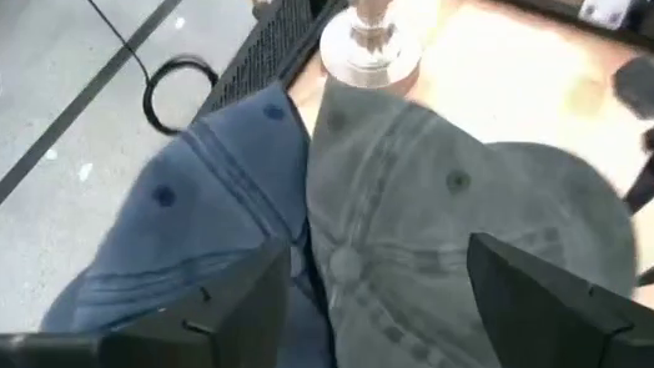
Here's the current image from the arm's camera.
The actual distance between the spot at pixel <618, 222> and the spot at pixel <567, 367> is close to 8.9 inches.
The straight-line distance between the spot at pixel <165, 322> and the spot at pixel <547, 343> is 2.6 inches.
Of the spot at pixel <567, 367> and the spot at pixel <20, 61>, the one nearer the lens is the spot at pixel <567, 367>.
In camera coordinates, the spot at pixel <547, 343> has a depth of 2.8 inches.
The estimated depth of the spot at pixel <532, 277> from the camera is 3.0 inches.
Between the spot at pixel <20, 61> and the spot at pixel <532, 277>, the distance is 82.9 inches.
